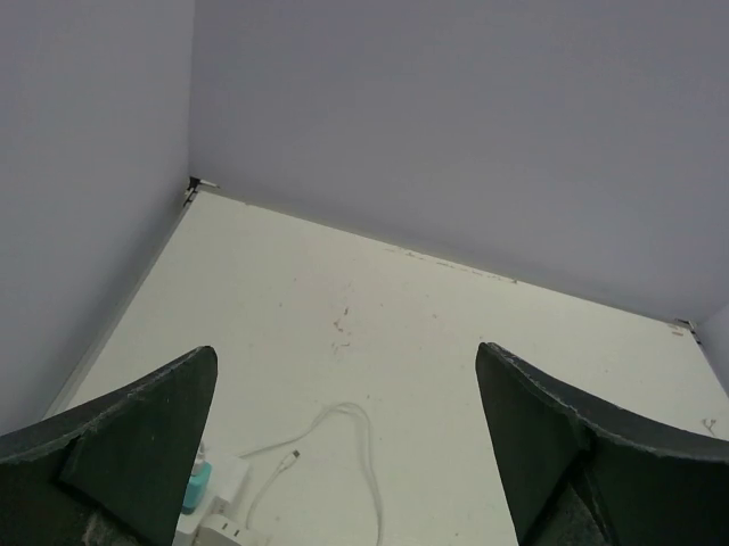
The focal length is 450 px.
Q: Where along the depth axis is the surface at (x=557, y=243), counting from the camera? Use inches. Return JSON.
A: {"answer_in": 35.6}
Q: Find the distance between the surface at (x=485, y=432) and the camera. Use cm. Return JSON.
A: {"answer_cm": 65.3}
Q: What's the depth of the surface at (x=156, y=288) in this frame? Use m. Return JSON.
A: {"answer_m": 0.653}
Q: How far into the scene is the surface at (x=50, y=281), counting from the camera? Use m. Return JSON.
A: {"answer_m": 0.473}
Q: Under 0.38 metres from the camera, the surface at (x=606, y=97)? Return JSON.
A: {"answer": false}
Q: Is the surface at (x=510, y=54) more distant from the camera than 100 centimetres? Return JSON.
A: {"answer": false}
